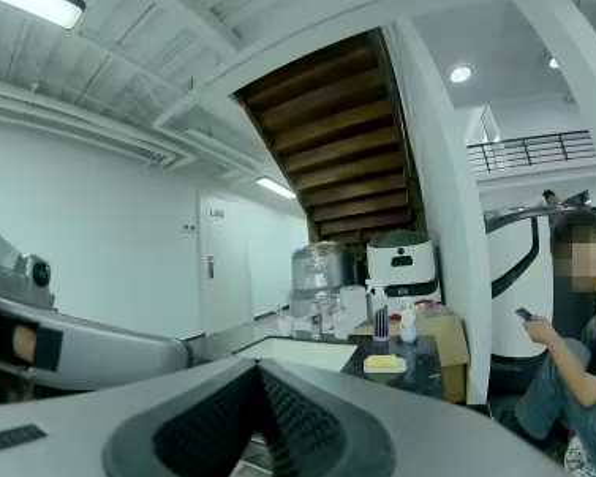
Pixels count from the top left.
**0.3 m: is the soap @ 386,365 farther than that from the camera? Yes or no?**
Yes.

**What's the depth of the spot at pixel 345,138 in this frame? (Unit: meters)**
2.27 m.

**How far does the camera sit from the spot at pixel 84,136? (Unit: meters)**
1.61 m.

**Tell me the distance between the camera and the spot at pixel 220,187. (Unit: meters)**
3.49 m.

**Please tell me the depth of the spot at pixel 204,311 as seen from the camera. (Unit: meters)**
2.86 m.

